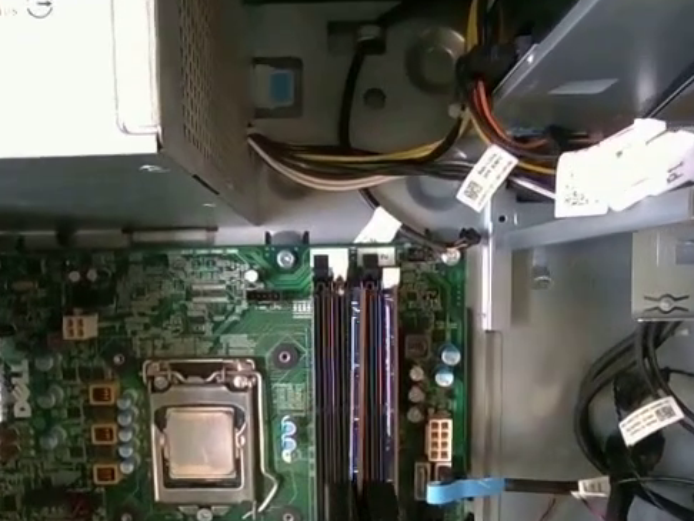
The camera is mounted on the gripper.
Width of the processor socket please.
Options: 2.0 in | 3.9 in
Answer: 2.0 in
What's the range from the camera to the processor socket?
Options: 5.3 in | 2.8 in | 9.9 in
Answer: 9.9 in
